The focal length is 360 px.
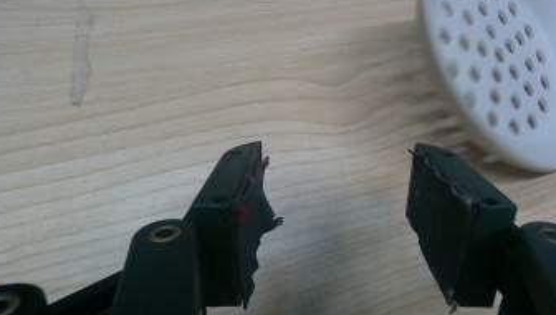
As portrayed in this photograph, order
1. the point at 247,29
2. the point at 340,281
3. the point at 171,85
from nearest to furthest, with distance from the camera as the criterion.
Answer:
the point at 340,281, the point at 171,85, the point at 247,29

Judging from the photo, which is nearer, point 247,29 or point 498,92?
point 498,92

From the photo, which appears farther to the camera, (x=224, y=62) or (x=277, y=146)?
(x=224, y=62)

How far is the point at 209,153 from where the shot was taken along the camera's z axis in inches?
6.03

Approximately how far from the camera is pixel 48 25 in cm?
20.6

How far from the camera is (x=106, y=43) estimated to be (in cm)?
19.5

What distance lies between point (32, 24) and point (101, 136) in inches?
3.90

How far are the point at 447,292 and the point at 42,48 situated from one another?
21.6 cm

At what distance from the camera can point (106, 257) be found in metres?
0.13

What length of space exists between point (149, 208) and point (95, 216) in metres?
0.02

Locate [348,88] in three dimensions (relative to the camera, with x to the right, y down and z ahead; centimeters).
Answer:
(3.4, -3.3, 17.2)

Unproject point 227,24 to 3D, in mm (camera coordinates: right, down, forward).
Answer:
(-28, -74, 202)

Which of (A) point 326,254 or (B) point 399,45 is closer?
(A) point 326,254

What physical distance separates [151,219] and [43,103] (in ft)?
0.28

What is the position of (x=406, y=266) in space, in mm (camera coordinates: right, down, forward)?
(45, 38, 122)

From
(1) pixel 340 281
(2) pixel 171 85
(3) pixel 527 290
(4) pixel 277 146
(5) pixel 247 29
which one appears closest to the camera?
(3) pixel 527 290

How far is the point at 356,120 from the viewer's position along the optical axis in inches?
6.32

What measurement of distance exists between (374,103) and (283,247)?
3.20 inches

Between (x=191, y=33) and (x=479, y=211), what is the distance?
0.17m

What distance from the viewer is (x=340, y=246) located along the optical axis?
5.03 inches

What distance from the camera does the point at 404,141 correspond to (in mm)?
153

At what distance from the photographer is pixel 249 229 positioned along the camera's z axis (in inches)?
3.31

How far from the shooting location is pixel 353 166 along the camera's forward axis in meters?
0.15
